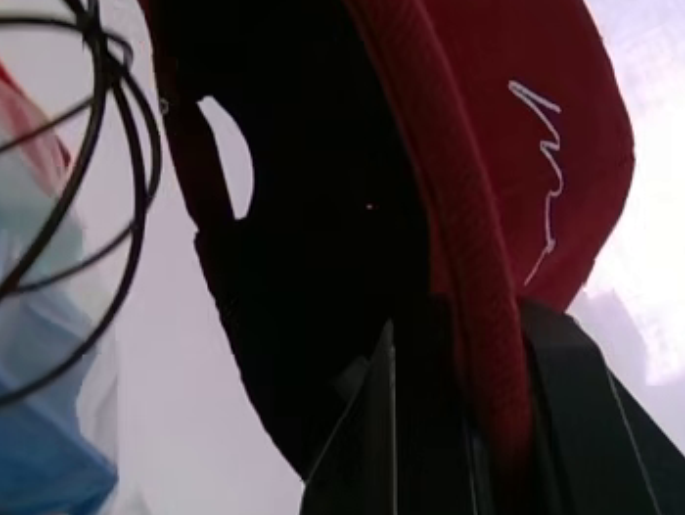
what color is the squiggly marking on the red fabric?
white
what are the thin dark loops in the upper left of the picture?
a black cable
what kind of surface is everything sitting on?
a plain whitish surface
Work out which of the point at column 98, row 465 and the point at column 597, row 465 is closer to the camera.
the point at column 597, row 465
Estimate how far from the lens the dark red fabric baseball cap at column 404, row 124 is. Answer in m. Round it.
0.07 m
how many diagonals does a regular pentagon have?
five diagonals
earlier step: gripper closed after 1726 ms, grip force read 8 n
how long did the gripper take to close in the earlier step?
1726 ms
